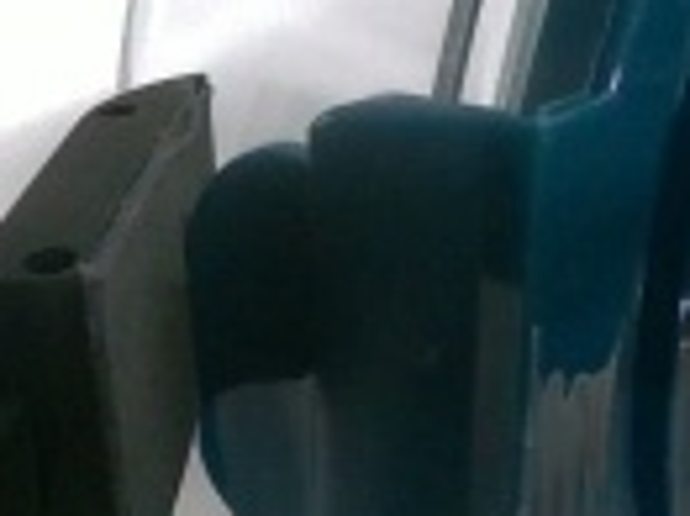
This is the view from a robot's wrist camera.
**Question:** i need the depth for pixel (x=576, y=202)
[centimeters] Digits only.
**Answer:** 8.7

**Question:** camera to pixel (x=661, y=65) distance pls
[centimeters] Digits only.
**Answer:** 9.1

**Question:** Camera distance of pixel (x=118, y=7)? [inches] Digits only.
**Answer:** 8.2

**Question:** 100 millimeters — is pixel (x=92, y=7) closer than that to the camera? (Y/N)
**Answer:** N

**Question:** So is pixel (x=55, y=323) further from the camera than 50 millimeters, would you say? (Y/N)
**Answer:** Y

